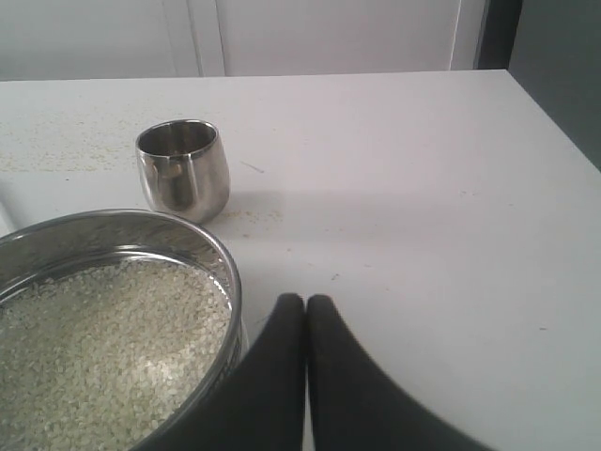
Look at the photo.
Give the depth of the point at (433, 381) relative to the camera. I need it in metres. 0.278 metres
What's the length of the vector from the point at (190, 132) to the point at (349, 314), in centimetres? 21.2 centimetres
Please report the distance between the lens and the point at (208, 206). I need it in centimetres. 38.8 centimetres
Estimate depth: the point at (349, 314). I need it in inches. 12.6 inches
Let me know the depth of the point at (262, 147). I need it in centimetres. 51.5 centimetres
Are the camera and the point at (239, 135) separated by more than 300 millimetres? Yes
